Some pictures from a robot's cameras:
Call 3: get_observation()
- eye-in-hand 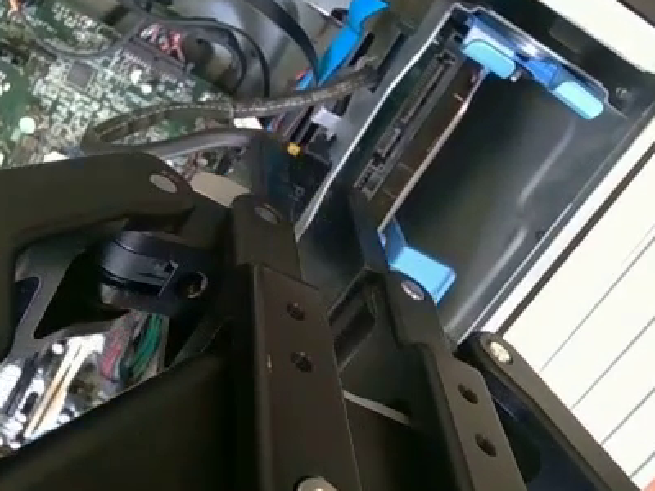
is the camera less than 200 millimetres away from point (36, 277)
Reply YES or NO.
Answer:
YES
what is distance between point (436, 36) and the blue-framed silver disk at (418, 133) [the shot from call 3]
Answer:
31 millimetres
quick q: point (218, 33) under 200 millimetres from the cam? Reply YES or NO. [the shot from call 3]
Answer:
NO
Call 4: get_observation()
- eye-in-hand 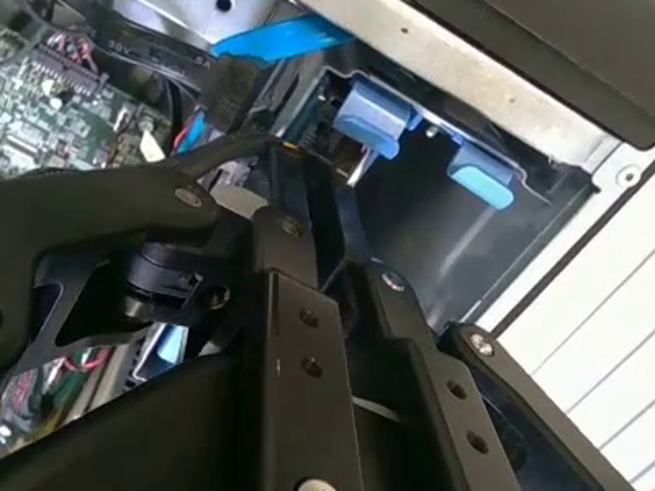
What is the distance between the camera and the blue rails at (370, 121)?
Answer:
154 millimetres
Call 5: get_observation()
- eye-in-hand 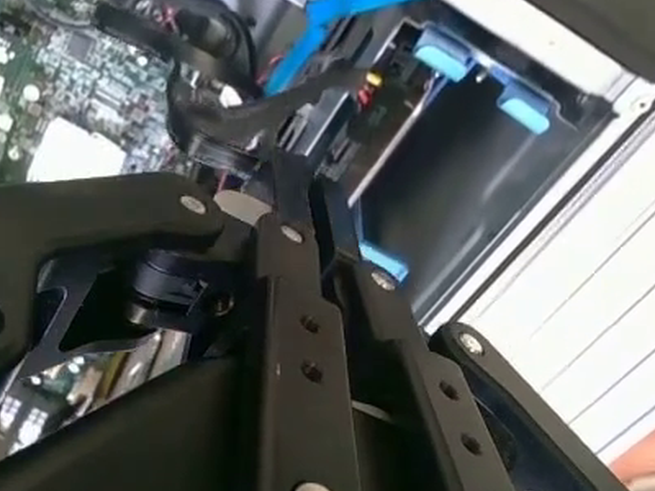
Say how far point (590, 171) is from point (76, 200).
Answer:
162 millimetres
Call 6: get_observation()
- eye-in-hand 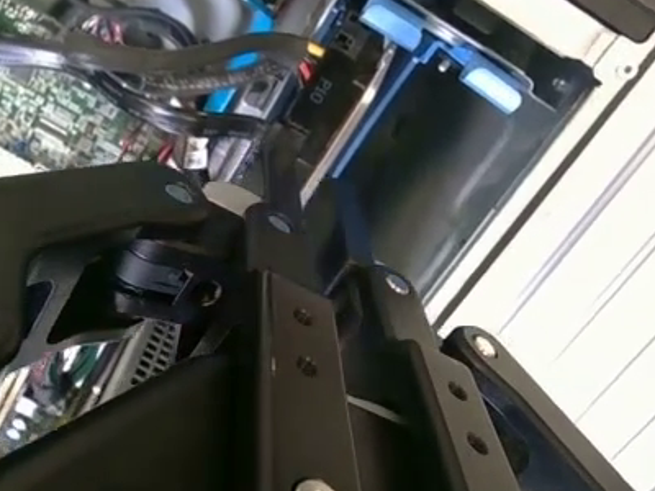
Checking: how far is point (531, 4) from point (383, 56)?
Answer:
42 millimetres
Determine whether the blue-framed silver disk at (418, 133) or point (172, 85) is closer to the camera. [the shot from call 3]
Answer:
the blue-framed silver disk at (418, 133)
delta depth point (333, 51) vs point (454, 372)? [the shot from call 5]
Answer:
132 millimetres
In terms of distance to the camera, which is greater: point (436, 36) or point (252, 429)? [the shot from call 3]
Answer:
point (436, 36)
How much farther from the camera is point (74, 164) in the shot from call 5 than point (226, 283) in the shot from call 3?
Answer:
259 millimetres
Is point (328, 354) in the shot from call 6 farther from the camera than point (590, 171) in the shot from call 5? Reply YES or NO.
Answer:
NO
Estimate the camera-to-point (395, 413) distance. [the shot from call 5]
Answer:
97 millimetres
